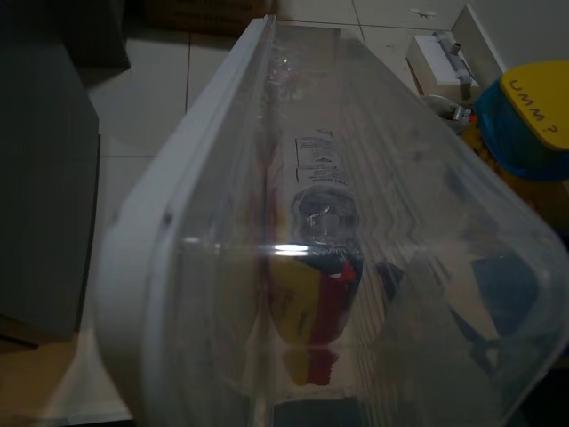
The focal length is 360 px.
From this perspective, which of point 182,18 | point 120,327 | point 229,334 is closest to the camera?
point 120,327

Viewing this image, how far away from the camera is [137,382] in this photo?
117 millimetres

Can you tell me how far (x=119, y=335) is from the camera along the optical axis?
0.369 ft

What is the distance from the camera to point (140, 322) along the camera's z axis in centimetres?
11.3

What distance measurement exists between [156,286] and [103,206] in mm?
791

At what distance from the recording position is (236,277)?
0.150m

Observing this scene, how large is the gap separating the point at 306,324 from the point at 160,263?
7.8cm

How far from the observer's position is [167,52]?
1001 millimetres

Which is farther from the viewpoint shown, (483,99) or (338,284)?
(483,99)

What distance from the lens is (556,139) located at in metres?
0.665

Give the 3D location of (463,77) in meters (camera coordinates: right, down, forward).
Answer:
(0.480, -0.362, 0.987)

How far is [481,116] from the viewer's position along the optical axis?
2.617 feet

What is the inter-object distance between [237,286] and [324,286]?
3.8cm

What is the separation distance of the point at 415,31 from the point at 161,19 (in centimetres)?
81.4

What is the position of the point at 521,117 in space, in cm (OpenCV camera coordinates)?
(45.5, -17.9, 70.3)

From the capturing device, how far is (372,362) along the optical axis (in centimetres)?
18.9

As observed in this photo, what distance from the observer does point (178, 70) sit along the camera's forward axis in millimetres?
995

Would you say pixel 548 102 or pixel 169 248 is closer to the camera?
pixel 169 248

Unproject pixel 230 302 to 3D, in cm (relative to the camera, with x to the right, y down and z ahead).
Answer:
(-2.5, 3.9, 15.1)

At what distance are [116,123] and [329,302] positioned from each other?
35.73 inches

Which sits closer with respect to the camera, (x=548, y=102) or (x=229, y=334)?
(x=229, y=334)

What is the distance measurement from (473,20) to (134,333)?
1.327 meters

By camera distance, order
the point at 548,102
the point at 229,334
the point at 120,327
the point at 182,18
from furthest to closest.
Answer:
the point at 182,18 → the point at 548,102 → the point at 229,334 → the point at 120,327
